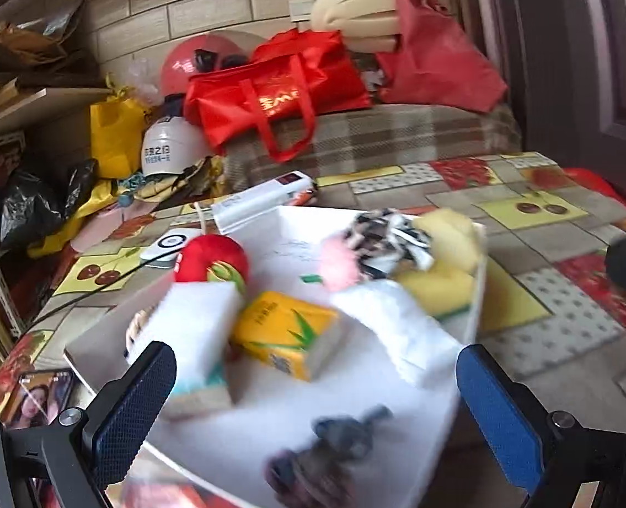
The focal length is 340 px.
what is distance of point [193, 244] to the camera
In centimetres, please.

28.4 centimetres

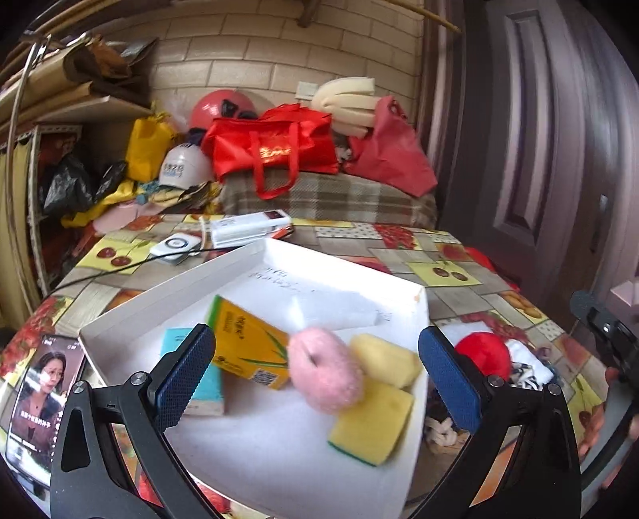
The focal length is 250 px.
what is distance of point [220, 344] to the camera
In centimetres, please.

14.7 centimetres

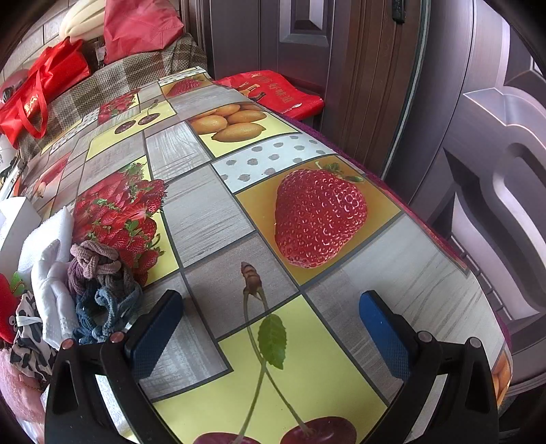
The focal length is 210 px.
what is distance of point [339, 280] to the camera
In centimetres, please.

11.3 centimetres

